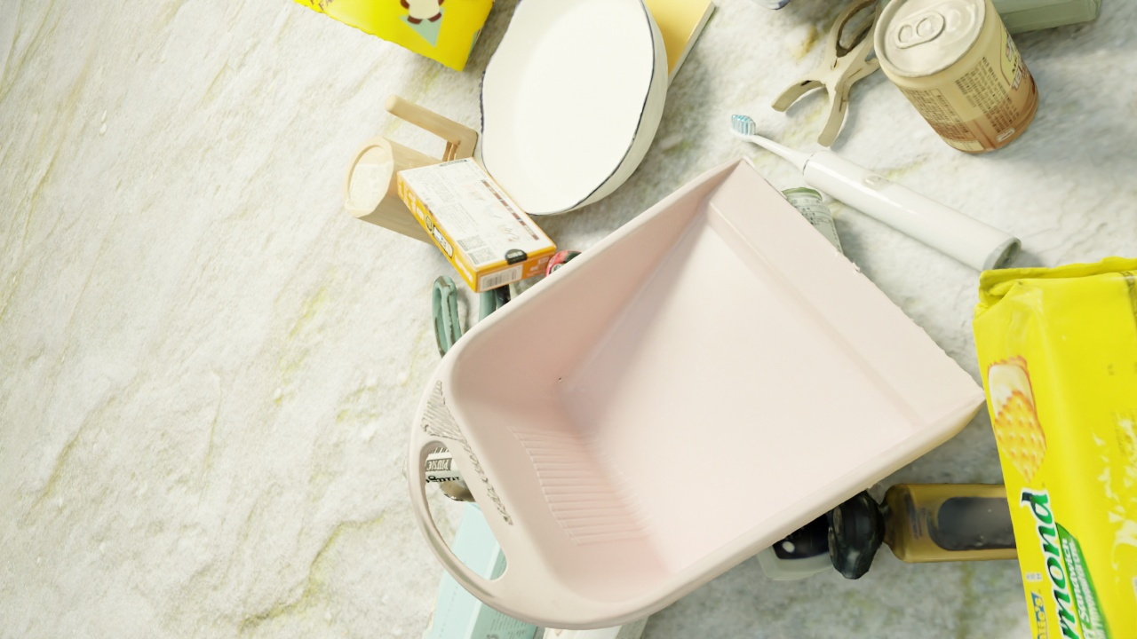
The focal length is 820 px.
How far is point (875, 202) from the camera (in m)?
0.52
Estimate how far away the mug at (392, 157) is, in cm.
78.3
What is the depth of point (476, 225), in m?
0.68
